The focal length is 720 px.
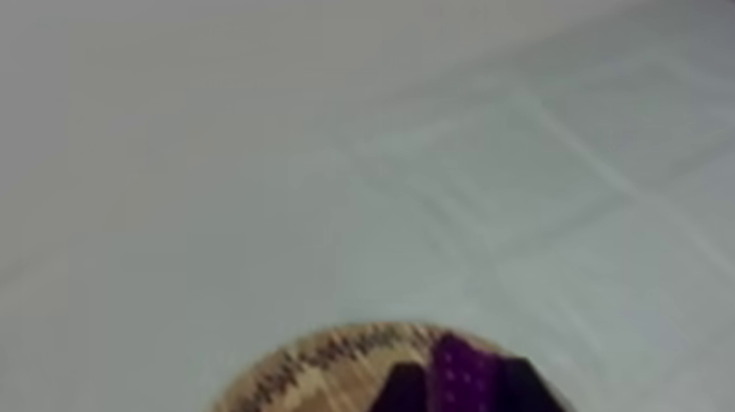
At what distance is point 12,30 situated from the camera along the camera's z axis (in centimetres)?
49.6

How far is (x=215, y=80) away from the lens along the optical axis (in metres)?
0.655

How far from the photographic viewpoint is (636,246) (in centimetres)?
69.3

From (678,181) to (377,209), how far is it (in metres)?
0.350

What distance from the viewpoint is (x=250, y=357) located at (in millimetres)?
590

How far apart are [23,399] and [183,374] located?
0.148 metres

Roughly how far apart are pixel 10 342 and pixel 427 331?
0.381m

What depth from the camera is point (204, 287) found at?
0.638 metres

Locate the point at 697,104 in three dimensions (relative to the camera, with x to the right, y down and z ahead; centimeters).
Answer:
(43.5, -13.9, 87.3)

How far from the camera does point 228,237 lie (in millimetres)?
678

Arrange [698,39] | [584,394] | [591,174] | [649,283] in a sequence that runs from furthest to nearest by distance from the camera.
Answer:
[698,39] → [591,174] → [649,283] → [584,394]

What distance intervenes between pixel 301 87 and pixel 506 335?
32.5 cm

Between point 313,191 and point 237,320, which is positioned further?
point 313,191

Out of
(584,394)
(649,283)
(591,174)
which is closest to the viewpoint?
(584,394)

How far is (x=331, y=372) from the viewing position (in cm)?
57.6

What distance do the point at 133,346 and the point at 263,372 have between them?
122 mm

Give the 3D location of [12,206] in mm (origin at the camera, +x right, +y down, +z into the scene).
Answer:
(-325, -2, 593)

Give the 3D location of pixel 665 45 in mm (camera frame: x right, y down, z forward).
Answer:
(435, -242, 972)

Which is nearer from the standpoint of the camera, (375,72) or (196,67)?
(196,67)

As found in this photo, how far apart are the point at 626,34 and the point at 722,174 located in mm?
298

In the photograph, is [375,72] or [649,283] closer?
[649,283]

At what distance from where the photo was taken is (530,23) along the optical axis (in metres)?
0.901

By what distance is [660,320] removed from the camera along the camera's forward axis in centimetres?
63.0
